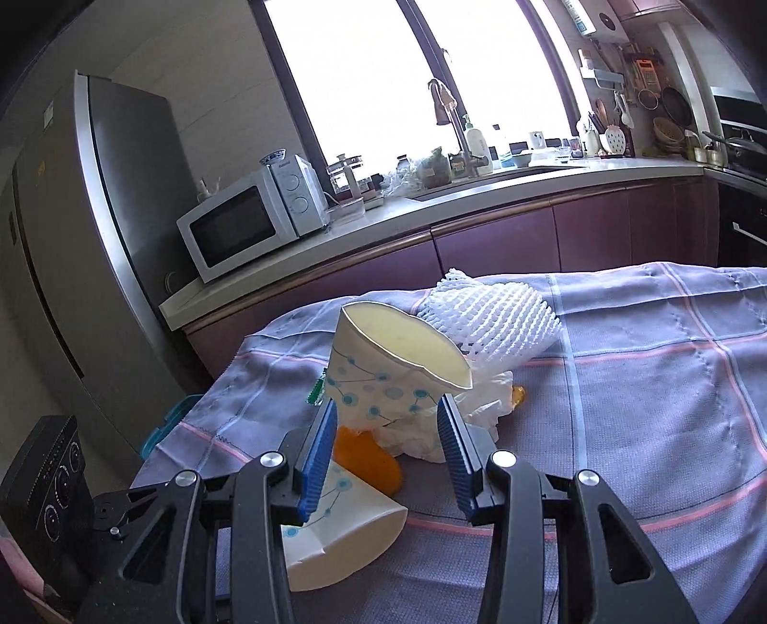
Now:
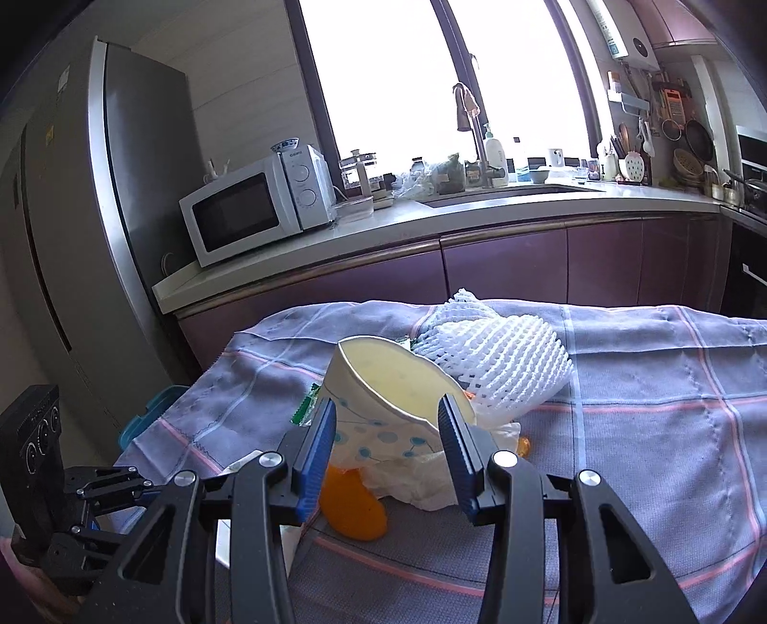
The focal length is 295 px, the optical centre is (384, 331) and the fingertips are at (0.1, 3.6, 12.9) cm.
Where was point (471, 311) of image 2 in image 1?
[461, 284]
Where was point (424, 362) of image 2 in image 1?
[419, 323]
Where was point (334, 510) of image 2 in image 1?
[352, 469]
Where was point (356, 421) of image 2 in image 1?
[363, 379]
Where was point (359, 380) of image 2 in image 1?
[360, 335]
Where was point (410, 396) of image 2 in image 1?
[410, 354]
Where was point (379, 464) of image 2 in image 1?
[390, 425]
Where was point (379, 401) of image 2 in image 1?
[382, 352]
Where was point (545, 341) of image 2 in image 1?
[530, 302]
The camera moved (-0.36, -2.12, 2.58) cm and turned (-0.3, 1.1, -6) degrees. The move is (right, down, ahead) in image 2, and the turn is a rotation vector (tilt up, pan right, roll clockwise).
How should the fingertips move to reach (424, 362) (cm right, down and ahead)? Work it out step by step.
In image 1: (419, 323)
Lens distortion: small
Corrected for the turn = (419, 323) rotated by (0.3, -1.1, 6) degrees = (414, 325)
Shift in y = 325 - 362 = -37 px
Pixels from centre = 325 - 331 = -6 px
Depth = (focal length × move down - pixels from centre × move ahead) / shift = (295 × (-2.12) - (-6) × 2.58) / (-37) = (-625.4 - (-15.48)) / (-37) = -609.92 / (-37) = 16.5 cm
Right of the camera = (x - centre x) × depth / focal length = (424 - 384) × 16.5 / 295 = 2.2 cm
Down from the camera = (y - centre y) × depth / focal length = (362 - 331) × 16.5 / 295 = 1.7 cm
Offset = (right, down, depth) - fingertips = (2.2, 1.7, 16.5) - (0.1, 3.6, 12.9) = (2.1, -1.9, 3.6) cm
Would closing now pinch that exact spot? no
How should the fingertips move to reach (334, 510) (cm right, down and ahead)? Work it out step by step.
In image 1: (352, 469)
Lens distortion: too large to triangulate
Estimated depth ≈ 15.7 cm
Right of the camera ≈ -3.1 cm
Down from the camera ≈ 11.1 cm
Offset = (right, down, depth) - fingertips = (-3.1, 11.1, 15.7) - (0.1, 3.6, 12.9) = (-3.2, 7.5, 2.8) cm
Would closing now pinch that exact spot? no
